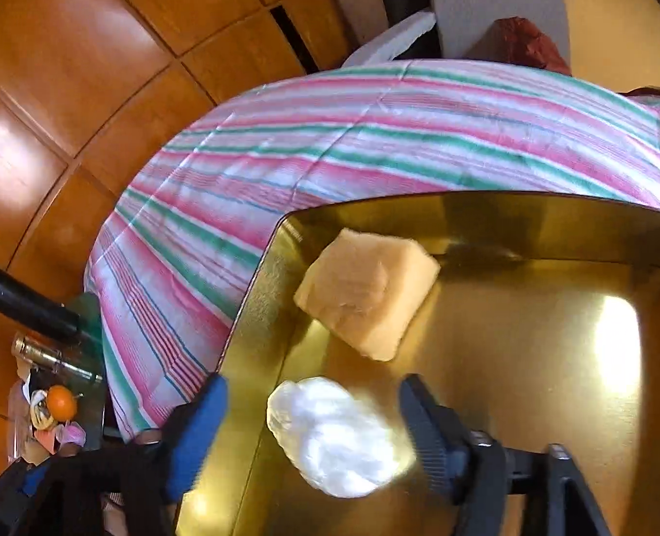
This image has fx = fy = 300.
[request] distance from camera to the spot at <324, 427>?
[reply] 0.120 m
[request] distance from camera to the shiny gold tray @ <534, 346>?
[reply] 0.129 m
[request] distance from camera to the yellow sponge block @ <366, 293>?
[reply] 0.142 m
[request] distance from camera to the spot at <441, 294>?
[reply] 0.167 m
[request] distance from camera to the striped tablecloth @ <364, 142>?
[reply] 0.281 m
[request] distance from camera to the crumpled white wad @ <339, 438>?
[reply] 0.118 m
